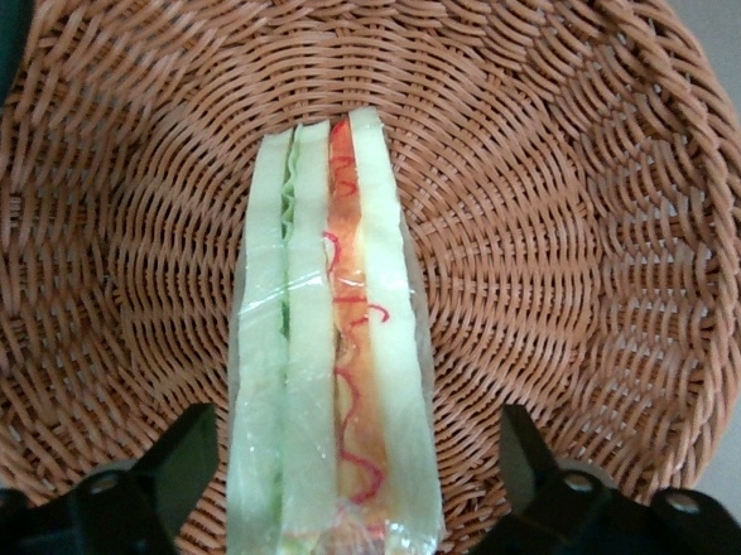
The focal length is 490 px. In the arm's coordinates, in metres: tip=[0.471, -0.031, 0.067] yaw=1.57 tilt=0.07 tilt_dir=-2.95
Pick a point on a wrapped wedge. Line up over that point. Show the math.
Wrapped wedge: at (332, 329)
Going straight down, the gripper lands at: (362, 415)
Offset right in the picture: about -0.004 m
Offset up in the picture: about 0.037 m
Picture right, in the arm's axes = (cos(yaw), sin(yaw)) = (cos(1.57), sin(1.57)) = (0.001, 1.000)
Picture up, in the arm's axes = (-sin(yaw), cos(yaw)) = (-1.000, 0.001)
Move = offset right * picture right + offset up * picture up = -0.004 * (0.001, 1.000) + 0.037 * (-1.000, 0.001) = (-0.037, -0.004) m
Goal = tip + move = (0.471, -0.031) + (-0.037, -0.004) = (0.434, -0.035) m
Length of the move = sqrt((-0.037)^2 + (-0.004)^2) = 0.037 m
Lined up before moving (within 0.02 m)? 0.037 >= 0.02, so no
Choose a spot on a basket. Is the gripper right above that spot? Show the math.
Basket: at (559, 202)
Going straight down, the gripper lands at: (362, 415)
Offset right in the picture: about 0.082 m
Offset up in the picture: about 0.071 m
Picture right, in the arm's axes = (cos(yaw), sin(yaw)) = (cos(1.57), sin(1.57)) = (0.001, 1.000)
Picture up, in the arm's axes = (-sin(yaw), cos(yaw)) = (-1.000, 0.001)
Move = offset right * picture right + offset up * picture up = 0.082 * (0.001, 1.000) + 0.071 * (-1.000, 0.001) = (-0.071, 0.082) m
Goal = tip + move = (0.471, -0.031) + (-0.071, 0.082) = (0.400, 0.051) m
Length of the move = sqrt((-0.071)^2 + 0.082^2) = 0.108 m
Lined up (within 0.02 m)? 0.108 >= 0.02, so no
